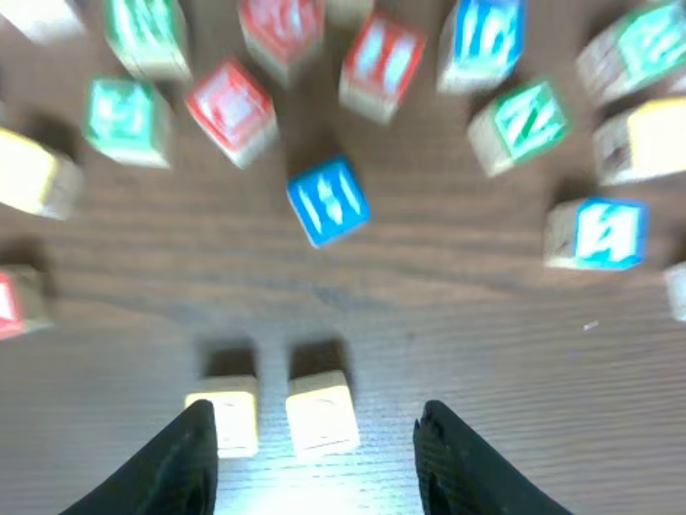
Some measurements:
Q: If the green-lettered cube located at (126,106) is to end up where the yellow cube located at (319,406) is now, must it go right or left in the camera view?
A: right
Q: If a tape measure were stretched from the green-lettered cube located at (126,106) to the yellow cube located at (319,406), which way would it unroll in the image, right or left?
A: right
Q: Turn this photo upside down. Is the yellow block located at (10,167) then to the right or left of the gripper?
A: right
